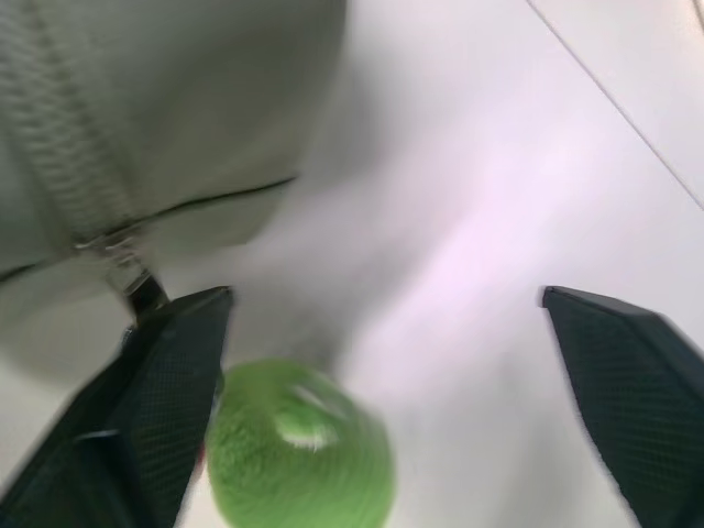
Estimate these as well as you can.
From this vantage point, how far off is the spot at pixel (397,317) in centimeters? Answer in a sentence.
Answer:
Seen from the camera, the spot at pixel (397,317) lies at a depth of 18.8 cm.
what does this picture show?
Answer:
a gripper with two dark jaws is near a fuzzy green ball and a greyish fabric item with a metal fitting, over a glossy white surface.
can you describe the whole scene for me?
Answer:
two dark gripper fingers come in from the lower left and right, with a fuzzy bright green ball near the left one. a greyish fabric item with a woven strip and a metal fitting fills the upper left. everything is over a pale, shiny surface, and the image is a bit blurry.
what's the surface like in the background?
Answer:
it's a smooth, shiny white surface with a thin dark line running across it.
